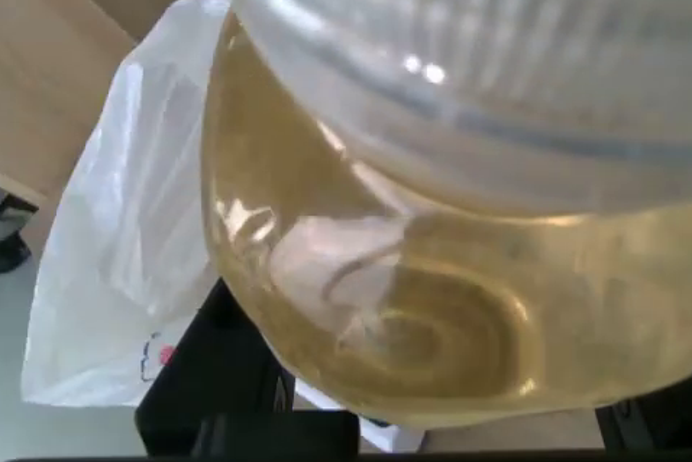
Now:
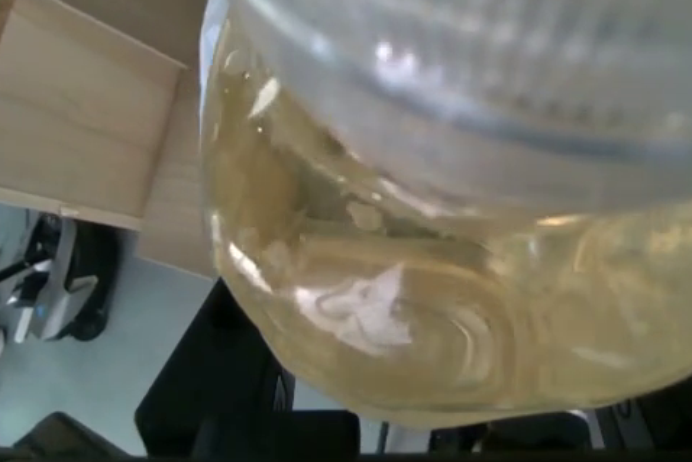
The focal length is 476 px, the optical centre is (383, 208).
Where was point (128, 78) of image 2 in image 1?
[94, 56]
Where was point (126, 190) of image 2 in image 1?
[45, 162]
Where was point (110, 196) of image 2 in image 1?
[25, 161]
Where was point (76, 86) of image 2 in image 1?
[32, 44]
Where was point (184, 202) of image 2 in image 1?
hidden
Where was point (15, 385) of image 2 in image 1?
out of view
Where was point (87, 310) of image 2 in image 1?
[8, 243]
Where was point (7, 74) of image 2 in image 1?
out of view
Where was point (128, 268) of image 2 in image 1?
hidden
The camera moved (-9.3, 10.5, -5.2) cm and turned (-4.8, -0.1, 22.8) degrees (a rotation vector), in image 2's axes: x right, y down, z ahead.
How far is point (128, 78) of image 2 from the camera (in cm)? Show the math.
Same point in image 1: (94, 56)
Lens distortion: small
With the camera's turn undone = (94, 56) rotated by (4.8, 0.1, -22.8) degrees = (44, 140)
Disparity in x = 44 - 128 = -84 px
Pixels from centre = 44 - 383 = -339 px
Depth = (focal length * move right - pixels from centre * move ahead) / disparity = (476 * (-9.3) - (-339) * (-5.2)) / (-84) = (-4426.8 - 1762.8) / (-84) = -6189.6 / (-84) = 73.7 cm
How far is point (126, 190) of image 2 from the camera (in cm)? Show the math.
Same point in image 1: (45, 162)
Lens distortion: small
With the camera's turn undone = (45, 162) rotated by (4.8, 0.1, -22.8) degrees = (47, 258)
Disparity in x = 47 - 126 = -79 px
Pixels from centre = 47 - 383 = -336 px
Depth = (focal length * move right - pixels from centre * move ahead) / disparity = (476 * (-9.3) - (-336) * (-5.2)) / (-79) = (-4426.8 - 1747.2) / (-79) = -6174 / (-79) = 78.2 cm
